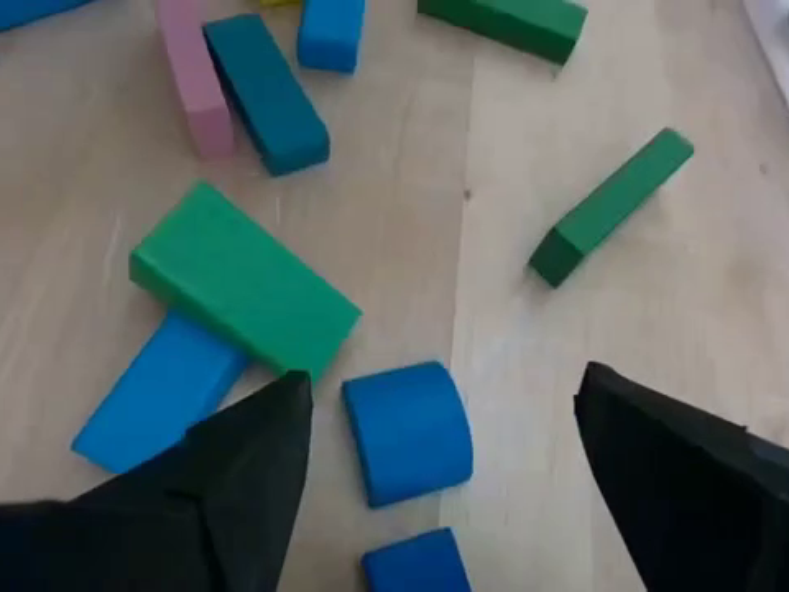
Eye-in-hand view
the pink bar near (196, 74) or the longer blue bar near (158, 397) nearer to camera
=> longer blue bar
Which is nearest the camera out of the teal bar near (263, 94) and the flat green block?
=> flat green block
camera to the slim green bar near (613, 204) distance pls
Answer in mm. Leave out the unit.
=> 185
